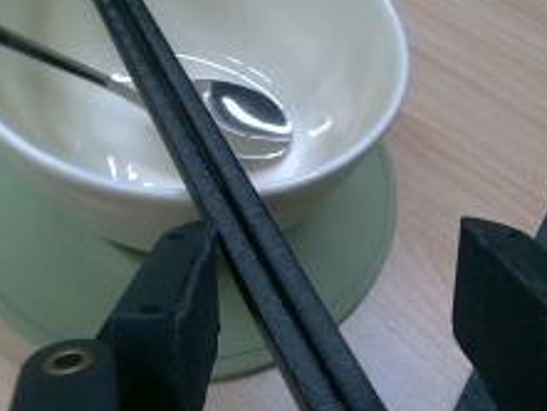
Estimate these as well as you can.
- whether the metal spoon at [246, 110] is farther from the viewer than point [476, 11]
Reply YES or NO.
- NO.
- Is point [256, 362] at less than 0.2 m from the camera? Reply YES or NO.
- YES.
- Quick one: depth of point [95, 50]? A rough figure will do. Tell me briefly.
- Point [95, 50] has a depth from the camera of 18 cm.
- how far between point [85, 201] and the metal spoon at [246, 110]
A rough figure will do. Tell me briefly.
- The straight-line distance between point [85, 201] and the metal spoon at [246, 110] is 8 cm.
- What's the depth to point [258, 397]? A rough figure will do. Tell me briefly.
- Looking through the camera, point [258, 397] is about 16 cm away.
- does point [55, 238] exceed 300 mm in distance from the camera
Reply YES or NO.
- NO.
